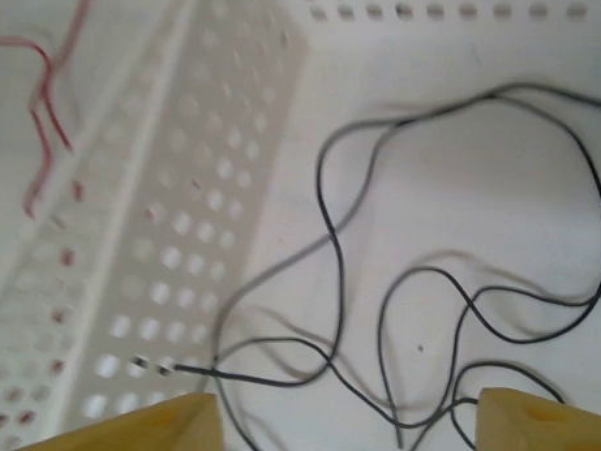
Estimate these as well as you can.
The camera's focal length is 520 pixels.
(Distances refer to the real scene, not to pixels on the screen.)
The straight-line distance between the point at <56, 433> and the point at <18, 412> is 99 mm.
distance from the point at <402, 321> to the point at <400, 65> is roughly 122 mm
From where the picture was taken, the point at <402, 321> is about 219 mm away.
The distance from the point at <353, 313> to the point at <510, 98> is 118 mm.
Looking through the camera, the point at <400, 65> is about 247 mm away.
